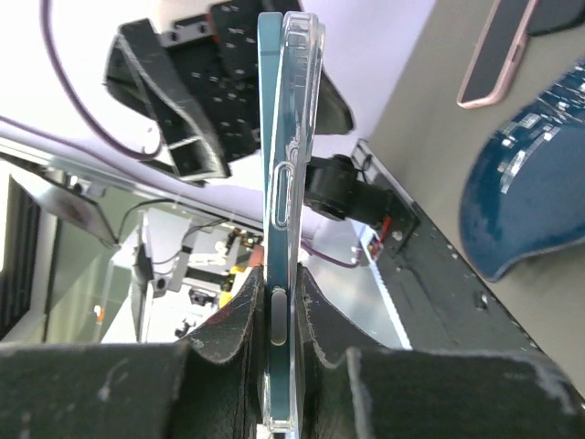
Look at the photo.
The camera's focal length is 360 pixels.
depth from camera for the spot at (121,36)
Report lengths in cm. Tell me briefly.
Seen from the camera, the spot at (121,36) lies at a depth of 21.5cm.
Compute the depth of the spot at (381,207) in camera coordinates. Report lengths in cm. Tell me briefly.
The distance from the camera to the spot at (381,207) is 55.2cm.
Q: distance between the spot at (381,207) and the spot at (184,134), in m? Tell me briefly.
The segment joining the spot at (381,207) and the spot at (184,134) has a length of 0.387m.
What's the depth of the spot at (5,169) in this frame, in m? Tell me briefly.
The camera is separated from the spot at (5,169) by 0.787m.
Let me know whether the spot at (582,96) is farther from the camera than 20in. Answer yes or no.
no
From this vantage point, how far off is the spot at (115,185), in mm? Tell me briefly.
Relative to the camera, the spot at (115,185) sits at a depth of 835mm.
